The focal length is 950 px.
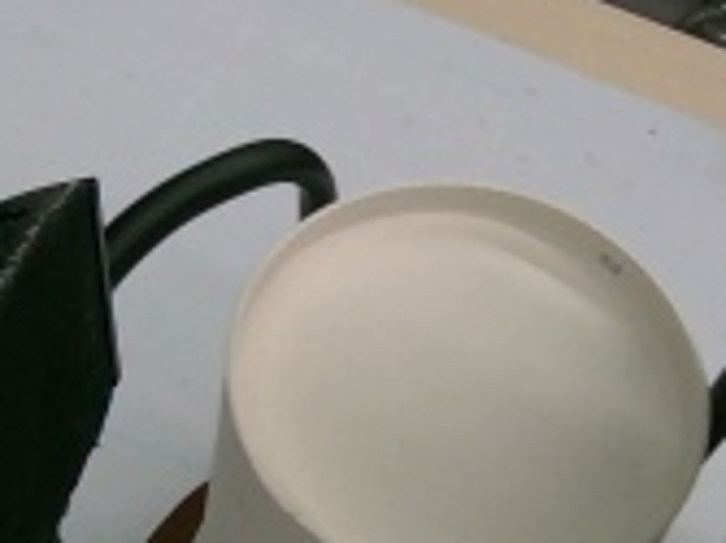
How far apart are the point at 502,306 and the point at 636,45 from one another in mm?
297

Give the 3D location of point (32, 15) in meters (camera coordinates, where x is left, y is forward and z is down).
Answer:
(0.121, 0.345, -0.094)

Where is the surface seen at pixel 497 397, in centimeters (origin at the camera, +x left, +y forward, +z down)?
(-1.5, 10.8, 1.4)

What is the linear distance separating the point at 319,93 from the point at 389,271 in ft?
0.78

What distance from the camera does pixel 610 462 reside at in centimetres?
10.2

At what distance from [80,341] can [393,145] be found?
23.0 cm

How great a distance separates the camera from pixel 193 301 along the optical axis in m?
0.27

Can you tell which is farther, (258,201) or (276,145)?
(258,201)

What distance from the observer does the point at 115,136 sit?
12.21 inches

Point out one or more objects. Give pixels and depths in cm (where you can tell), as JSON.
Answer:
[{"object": "top cup", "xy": [454, 488], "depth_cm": 10.2}, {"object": "black wire holder", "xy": [228, 180]}]

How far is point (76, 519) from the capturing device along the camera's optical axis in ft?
0.75

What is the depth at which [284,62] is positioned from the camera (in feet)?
1.11

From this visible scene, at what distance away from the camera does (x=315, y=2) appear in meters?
0.36

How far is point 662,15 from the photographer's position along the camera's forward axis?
57.82 inches

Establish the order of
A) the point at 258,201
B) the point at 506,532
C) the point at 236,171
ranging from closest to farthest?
the point at 506,532, the point at 236,171, the point at 258,201

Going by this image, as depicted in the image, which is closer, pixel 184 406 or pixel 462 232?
pixel 462 232

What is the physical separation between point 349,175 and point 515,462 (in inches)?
8.29

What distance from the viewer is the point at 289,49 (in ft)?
1.13
